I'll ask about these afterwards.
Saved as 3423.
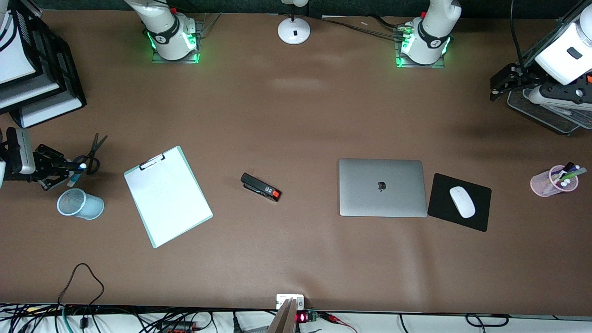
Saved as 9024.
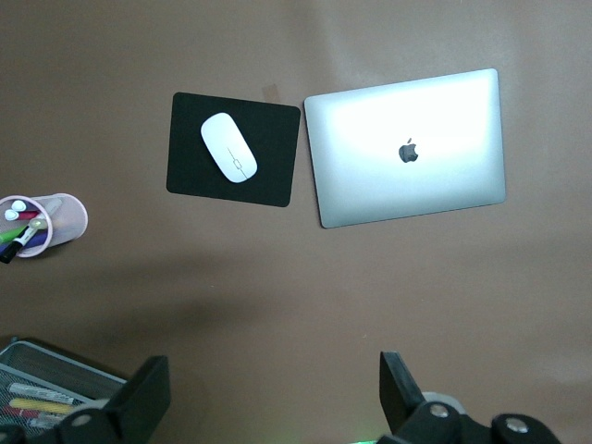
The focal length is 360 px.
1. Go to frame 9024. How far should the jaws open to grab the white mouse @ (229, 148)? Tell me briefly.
58 mm or so.
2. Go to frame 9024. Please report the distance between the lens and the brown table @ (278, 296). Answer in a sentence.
The brown table @ (278, 296) sits about 619 mm away.
